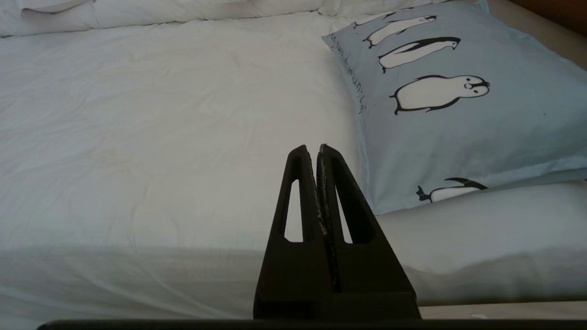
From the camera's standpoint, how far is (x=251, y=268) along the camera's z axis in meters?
0.424

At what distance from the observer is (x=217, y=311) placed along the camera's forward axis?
474mm

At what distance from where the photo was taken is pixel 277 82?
28.27 inches

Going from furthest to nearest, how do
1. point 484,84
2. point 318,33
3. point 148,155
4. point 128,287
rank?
point 318,33
point 148,155
point 128,287
point 484,84

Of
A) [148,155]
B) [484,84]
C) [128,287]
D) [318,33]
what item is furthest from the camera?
[318,33]

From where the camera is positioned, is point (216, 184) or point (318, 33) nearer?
point (216, 184)

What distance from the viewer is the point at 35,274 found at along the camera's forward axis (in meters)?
0.452

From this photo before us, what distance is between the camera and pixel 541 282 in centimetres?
40.6

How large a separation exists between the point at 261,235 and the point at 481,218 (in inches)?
12.05

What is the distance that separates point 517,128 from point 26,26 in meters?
1.530

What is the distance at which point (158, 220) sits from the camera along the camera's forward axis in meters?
0.440

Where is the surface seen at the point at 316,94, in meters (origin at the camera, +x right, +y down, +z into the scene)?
(0.050, -0.161, 0.658)

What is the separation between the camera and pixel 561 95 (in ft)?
1.126

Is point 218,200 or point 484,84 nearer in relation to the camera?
point 484,84

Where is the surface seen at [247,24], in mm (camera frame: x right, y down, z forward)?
(-166, -513, 1057)

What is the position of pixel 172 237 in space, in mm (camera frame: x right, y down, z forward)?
(-176, 102, 427)

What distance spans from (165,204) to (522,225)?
510 mm

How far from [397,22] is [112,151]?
59.7cm

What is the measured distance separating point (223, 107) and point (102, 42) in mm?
695

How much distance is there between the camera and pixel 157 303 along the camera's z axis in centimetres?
46.5

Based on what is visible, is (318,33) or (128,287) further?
(318,33)

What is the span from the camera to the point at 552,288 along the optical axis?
1.348 feet

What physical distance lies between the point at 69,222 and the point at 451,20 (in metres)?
0.698
